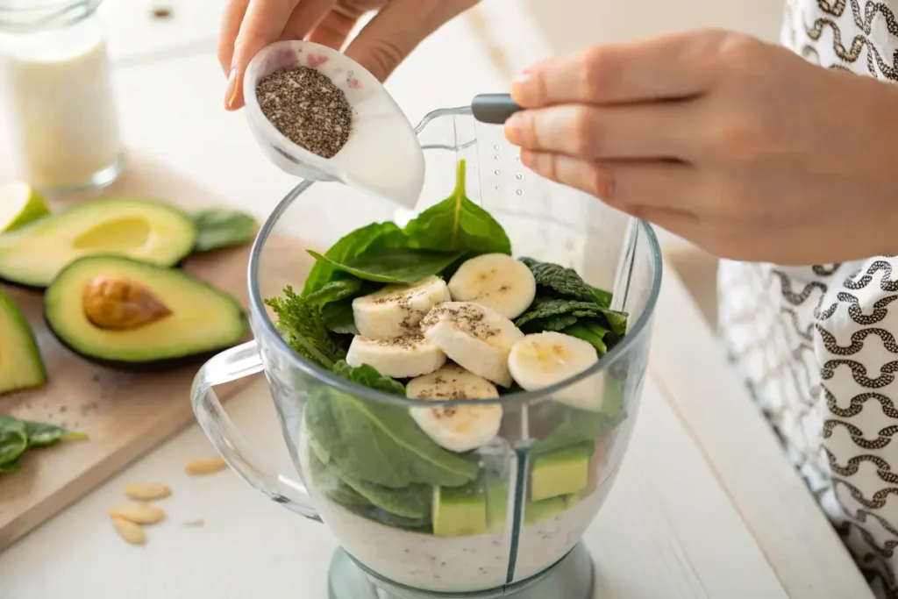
Out of the banana slice seen at (473, 338) and the avocado half seen at (152, 339), the one that is bigger in person is the avocado half.
Edge to edge, the avocado half seen at (152, 339) spans 5 cm.
The green leafy vegetable seen at (380, 443) lies at a distance from the avocado half seen at (152, 339) of about 24 cm.
Measured from the camera, the farther of the avocado half seen at (152, 339) and the green leafy vegetable seen at (380, 443) is the avocado half.
Measured along its longest side, the avocado cube seen at (560, 473) is about 3 cm.
